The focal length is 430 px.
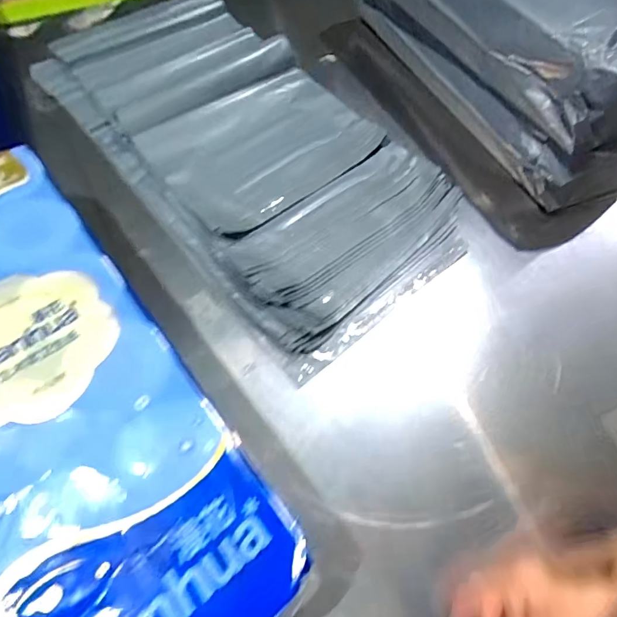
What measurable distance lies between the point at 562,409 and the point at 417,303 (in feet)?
0.715

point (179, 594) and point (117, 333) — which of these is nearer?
point (179, 594)

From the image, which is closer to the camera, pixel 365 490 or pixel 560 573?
pixel 560 573

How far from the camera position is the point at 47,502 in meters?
0.359

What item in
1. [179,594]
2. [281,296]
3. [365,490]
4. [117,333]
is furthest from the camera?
[281,296]

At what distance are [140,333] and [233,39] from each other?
2.077 feet

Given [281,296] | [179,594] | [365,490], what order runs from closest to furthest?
[179,594] → [365,490] → [281,296]

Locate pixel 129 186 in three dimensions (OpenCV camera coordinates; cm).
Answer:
(-28.0, -19.1, 66.0)

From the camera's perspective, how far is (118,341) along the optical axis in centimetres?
42.5

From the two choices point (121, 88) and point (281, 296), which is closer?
point (281, 296)

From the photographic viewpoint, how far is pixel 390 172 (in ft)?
2.171

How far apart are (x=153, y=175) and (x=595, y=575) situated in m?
0.703

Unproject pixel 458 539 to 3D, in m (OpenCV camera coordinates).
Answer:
(0.157, 0.242, 0.452)

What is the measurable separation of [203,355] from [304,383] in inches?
5.23

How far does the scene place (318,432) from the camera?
50.2 centimetres

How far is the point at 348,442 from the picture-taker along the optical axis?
19.85 inches

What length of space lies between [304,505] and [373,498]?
7.7cm

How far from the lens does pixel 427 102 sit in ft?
2.876

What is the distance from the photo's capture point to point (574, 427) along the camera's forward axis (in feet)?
1.692

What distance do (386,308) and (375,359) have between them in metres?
0.072

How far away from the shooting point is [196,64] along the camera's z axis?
754 mm

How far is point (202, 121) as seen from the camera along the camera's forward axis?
2.282 ft

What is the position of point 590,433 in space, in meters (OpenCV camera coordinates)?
(0.336, 0.148, 0.509)
